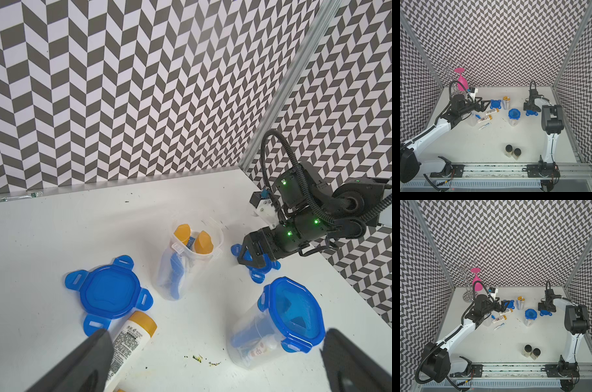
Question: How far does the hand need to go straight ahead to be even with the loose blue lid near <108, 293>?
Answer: 7.4 in

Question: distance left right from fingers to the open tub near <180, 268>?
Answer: left 1.5 in

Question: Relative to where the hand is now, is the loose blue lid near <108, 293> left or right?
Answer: left

